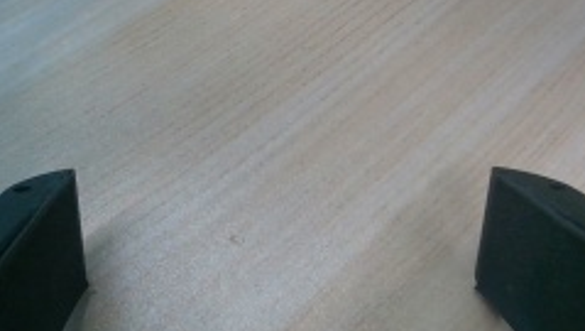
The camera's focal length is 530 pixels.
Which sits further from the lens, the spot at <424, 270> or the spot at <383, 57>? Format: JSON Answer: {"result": "spot at <383, 57>"}
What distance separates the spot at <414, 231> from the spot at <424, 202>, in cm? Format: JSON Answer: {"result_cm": 0.8}
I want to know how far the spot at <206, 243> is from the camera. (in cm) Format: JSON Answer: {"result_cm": 10.8}
